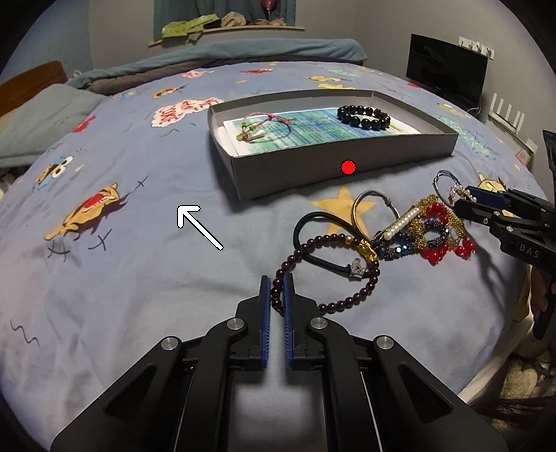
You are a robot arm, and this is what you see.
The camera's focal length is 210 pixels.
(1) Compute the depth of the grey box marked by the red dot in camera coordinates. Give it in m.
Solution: About 0.166 m
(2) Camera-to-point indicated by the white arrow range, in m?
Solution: About 0.156 m
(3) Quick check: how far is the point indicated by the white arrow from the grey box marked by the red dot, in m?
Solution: About 0.139 m
